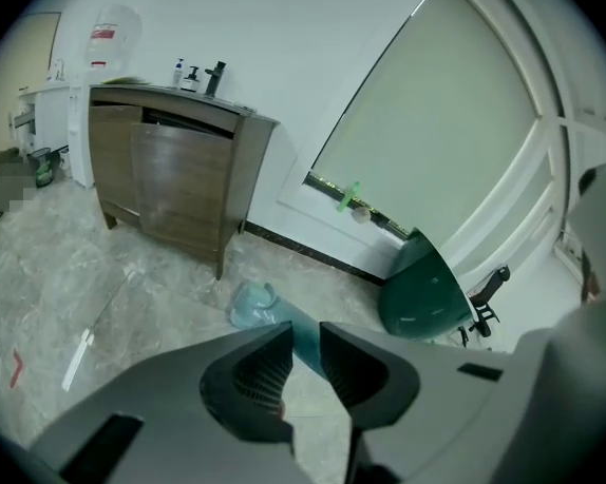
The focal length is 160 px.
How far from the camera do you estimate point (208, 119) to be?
349 millimetres

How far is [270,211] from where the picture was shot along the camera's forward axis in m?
1.075

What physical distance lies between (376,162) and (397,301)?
3.353 ft

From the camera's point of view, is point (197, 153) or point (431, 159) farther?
point (431, 159)

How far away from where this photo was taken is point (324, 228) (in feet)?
3.745

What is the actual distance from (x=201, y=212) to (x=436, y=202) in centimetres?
166.4

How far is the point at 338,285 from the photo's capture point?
123.4 cm

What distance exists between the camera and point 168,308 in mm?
562

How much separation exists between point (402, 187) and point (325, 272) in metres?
0.918

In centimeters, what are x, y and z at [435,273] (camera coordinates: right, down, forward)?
(78.2, 18.6, 76.9)

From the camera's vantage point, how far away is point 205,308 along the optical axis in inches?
25.89

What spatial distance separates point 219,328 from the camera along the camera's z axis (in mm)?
626

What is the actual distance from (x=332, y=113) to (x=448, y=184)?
1118 millimetres

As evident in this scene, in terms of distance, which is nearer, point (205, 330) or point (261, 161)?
point (205, 330)

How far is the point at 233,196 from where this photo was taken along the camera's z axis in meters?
0.591

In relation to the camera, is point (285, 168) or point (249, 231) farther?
point (249, 231)

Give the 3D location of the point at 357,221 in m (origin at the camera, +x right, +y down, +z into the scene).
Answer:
(0.410, -0.152, 1.160)

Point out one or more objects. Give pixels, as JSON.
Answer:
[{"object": "pale teal pan", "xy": [250, 305]}, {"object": "handle", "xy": [304, 346]}]
